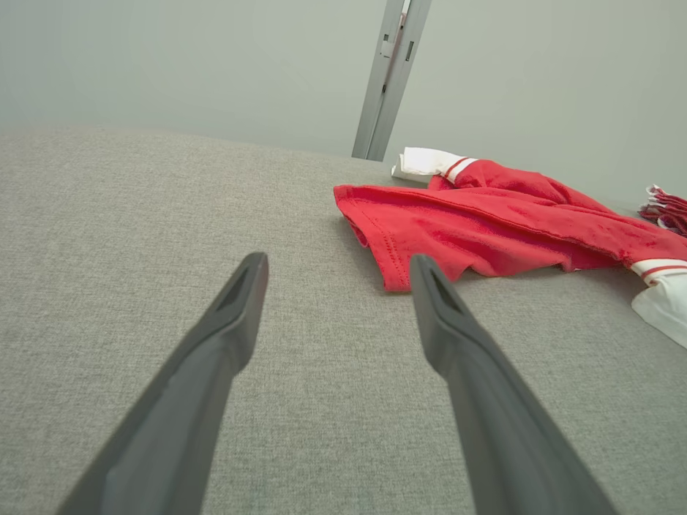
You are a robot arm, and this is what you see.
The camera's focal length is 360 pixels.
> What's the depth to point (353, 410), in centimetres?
19.4
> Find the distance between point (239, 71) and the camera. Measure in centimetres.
66.5
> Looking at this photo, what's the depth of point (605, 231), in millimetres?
319
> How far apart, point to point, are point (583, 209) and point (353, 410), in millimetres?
293
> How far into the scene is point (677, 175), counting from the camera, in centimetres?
94.2
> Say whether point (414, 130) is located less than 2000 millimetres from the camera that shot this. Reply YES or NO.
YES
